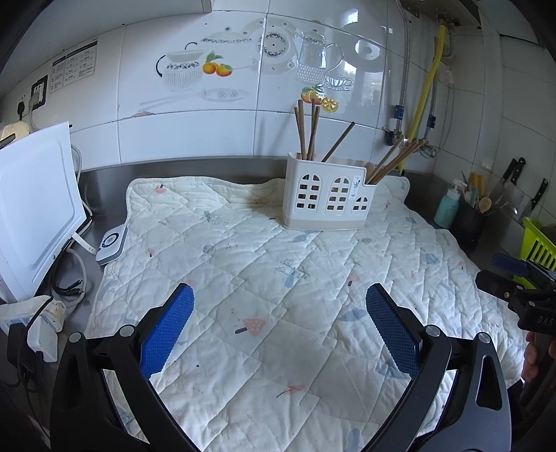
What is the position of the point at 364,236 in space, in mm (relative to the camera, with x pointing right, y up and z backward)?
(181, -26, -434)

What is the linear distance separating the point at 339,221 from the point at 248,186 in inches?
8.16

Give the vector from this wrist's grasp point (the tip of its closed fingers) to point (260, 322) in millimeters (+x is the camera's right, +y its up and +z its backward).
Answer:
(-24, -85, -111)

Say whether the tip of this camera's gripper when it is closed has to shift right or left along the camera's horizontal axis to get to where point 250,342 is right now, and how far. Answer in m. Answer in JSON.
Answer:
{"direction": "left", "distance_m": 0.034}

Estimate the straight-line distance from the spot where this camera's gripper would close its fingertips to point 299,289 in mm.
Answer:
177

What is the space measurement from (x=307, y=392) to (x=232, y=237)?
0.29m

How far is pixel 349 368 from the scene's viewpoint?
0.19 metres

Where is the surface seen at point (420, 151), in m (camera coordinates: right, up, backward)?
(0.446, 0.233, -0.544)

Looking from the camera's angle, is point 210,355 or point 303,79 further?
point 303,79

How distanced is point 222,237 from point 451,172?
759mm

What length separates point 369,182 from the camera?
412 millimetres

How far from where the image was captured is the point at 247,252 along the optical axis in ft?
1.17

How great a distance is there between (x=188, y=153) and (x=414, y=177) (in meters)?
0.68

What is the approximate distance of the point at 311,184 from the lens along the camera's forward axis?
15.35 inches

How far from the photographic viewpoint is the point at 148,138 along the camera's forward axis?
1.287 ft

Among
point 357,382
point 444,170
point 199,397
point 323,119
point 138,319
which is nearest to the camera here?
point 199,397

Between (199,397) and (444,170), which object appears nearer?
(199,397)

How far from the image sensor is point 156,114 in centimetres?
37.0

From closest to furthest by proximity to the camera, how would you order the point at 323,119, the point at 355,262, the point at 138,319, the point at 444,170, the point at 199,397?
1. the point at 199,397
2. the point at 138,319
3. the point at 355,262
4. the point at 323,119
5. the point at 444,170

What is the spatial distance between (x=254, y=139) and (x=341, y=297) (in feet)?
1.24

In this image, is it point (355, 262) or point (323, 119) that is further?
point (323, 119)

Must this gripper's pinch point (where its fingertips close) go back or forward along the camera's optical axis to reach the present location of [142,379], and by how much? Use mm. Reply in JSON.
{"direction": "back", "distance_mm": 90}

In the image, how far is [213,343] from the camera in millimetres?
207

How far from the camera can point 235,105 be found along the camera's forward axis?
411 mm

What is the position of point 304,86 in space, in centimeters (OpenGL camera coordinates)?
(5.6, 32.0, -41.9)

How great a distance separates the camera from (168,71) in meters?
0.33

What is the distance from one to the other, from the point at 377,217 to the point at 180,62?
608mm
